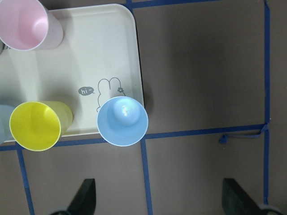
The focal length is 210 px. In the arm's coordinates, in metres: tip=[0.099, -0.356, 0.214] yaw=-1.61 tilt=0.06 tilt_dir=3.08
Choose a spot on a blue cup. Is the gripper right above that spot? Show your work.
Blue cup: pixel (122, 121)
Spot straight below the gripper: (151, 119)
Offset right in the picture ≈ -0.053 m
Offset up in the picture ≈ -0.001 m
Picture right, in the arm's axes = (cos(yaw), sin(yaw)) = (cos(-1.61), sin(-1.61)) = (-0.039, -0.999)
Picture up, in the arm's axes = (-sin(yaw), cos(yaw)) = (0.999, -0.039)
Move = offset right × picture right + offset up × picture up = -0.053 × (-0.039, -0.999) + (-0.001) × (0.999, -0.039) = (0.001, 0.053) m
New position = tip + move = (0.099, -0.356) + (0.001, 0.053) = (0.100, -0.303) m
Length of the move = √(0.001² + 0.053²) = 0.053 m
Lined up (within 0.02 m)? 0.053 ≥ 0.02, so no
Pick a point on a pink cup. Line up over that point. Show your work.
Pink cup: pixel (23, 23)
Spot straight below the gripper: (151, 119)
Offset right in the picture ≈ -0.197 m
Offset up in the picture ≈ 0.161 m
Picture right, in the arm's axes = (cos(yaw), sin(yaw)) = (cos(-1.61), sin(-1.61)) = (-0.039, -0.999)
Picture up, in the arm's axes = (-sin(yaw), cos(yaw)) = (0.999, -0.039)
Move = offset right × picture right + offset up × picture up = -0.197 × (-0.039, -0.999) + 0.161 × (0.999, -0.039) = (0.169, 0.191) m
New position = tip + move = (0.099, -0.356) + (0.169, 0.191) = (0.268, -0.165) m
Length of the move = √(0.169² + 0.191²) = 0.255 m
Lined up before the move (within 0.02 m)? 0.255 ≥ 0.02, so no
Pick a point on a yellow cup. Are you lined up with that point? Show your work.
Yellow cup: pixel (35, 126)
Spot straight below the gripper: (151, 119)
Offset right in the picture ≈ -0.197 m
Offset up in the picture ≈ -0.003 m
Picture right, in the arm's axes = (cos(yaw), sin(yaw)) = (cos(-1.61), sin(-1.61)) = (-0.039, -0.999)
Picture up, in the arm's axes = (-sin(yaw), cos(yaw)) = (0.999, -0.039)
Move = offset right × picture right + offset up × picture up = -0.197 × (-0.039, -0.999) + (-0.003) × (0.999, -0.039) = (0.005, 0.197) m
New position = tip + move = (0.099, -0.356) + (0.005, 0.197) = (0.104, -0.159) m
Length of the move = √(0.005² + 0.197²) = 0.197 m
Lined up (within 0.02 m)? 0.197 ≥ 0.02, so no
